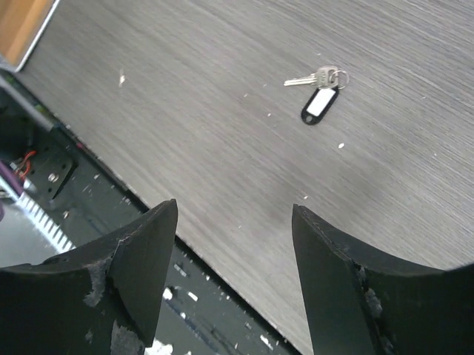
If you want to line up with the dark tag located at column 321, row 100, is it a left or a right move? right
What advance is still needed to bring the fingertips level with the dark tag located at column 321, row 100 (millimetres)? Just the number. 162
